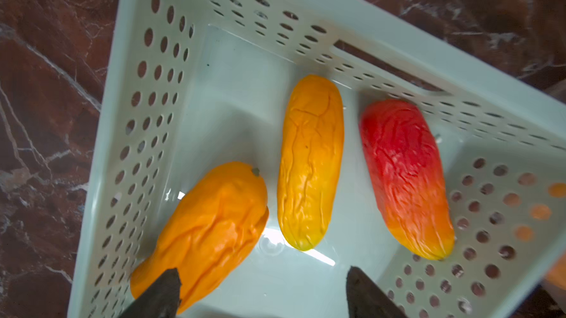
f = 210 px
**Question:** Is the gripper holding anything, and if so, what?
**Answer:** No, it isn't holding anything

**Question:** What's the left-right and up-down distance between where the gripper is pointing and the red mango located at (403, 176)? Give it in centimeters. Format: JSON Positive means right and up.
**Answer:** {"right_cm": 9.8, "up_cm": 1.1}

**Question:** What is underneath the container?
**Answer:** A dark marbled surface

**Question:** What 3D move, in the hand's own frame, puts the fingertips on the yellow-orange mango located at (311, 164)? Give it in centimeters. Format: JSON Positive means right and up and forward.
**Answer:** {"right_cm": 3.4, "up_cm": 1.9, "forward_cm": 6.6}

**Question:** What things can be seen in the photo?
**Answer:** There are three wrinkled, mango-like fruits in a white basket with holes, a dark marbled surface, and the dark tips of a gripper.

